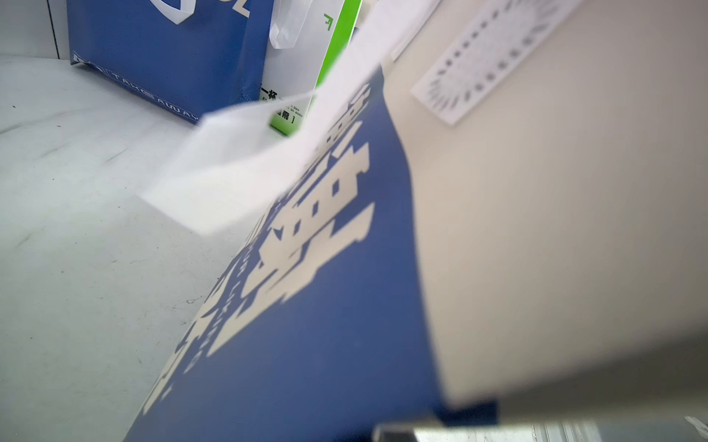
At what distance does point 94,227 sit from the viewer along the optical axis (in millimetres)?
196

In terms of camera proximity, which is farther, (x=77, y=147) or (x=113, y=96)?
(x=113, y=96)

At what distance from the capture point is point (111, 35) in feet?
0.940

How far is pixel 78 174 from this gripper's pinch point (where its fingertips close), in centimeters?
29.9

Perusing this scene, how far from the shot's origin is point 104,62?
301 millimetres

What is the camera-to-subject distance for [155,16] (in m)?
0.275

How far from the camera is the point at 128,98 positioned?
0.322 meters

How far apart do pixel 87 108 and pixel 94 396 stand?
29.9 cm

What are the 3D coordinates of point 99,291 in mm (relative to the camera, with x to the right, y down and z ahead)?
(-184, 45, 170)

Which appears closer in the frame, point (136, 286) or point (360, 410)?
point (360, 410)

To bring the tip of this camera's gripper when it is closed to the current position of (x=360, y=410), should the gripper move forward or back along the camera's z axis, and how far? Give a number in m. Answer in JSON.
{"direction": "back", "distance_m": 0.051}

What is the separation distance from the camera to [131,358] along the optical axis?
0.506 feet

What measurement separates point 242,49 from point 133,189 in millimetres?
195

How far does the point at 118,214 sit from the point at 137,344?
0.115 m

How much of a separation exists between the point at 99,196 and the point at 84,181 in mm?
20

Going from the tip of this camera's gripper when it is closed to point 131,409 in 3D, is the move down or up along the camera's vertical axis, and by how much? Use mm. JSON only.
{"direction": "down", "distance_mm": 48}

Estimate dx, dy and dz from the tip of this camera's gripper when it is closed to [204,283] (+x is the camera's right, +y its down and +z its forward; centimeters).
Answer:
(-13.6, -0.2, 11.2)

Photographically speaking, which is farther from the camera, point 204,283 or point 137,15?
point 137,15

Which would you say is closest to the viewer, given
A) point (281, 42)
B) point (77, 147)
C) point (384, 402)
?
point (384, 402)

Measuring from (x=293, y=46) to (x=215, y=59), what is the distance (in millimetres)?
132

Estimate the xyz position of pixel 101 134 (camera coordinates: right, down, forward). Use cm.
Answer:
(-28.0, -8.7, 26.1)

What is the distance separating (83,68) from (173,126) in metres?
0.131

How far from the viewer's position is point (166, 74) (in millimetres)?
305

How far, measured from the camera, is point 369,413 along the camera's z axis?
1.69 inches

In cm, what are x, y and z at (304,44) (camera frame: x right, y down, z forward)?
(-9.6, -25.7, 38.1)

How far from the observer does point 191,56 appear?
0.968 ft

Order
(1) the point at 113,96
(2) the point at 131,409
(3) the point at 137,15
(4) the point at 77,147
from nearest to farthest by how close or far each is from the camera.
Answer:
(2) the point at 131,409, (4) the point at 77,147, (3) the point at 137,15, (1) the point at 113,96
